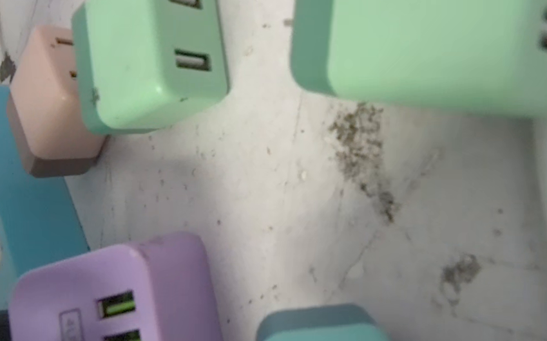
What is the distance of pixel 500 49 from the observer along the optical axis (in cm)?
5.3

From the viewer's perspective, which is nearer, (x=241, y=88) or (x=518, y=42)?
(x=518, y=42)

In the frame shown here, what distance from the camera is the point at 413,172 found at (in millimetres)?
95

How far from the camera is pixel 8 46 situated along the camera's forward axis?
27.3cm

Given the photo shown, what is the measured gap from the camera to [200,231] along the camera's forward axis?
0.497ft

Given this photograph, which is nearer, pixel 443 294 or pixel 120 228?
pixel 443 294

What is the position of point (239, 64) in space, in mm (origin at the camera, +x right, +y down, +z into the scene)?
(-10, -31, 132)

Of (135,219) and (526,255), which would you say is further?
(135,219)

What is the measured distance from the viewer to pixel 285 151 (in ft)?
0.400

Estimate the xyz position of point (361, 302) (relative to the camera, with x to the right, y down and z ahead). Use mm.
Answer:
(22, 30, 107)

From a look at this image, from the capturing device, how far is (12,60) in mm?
270

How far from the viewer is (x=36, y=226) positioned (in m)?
0.200

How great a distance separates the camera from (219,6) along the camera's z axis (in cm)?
13.7

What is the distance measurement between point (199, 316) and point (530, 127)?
0.104 meters

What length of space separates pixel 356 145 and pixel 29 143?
0.136 metres

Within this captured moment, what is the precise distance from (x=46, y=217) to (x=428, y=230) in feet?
0.570

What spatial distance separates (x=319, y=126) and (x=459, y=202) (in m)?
0.040

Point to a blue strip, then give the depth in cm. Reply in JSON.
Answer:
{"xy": [13, 202], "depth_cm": 20.1}
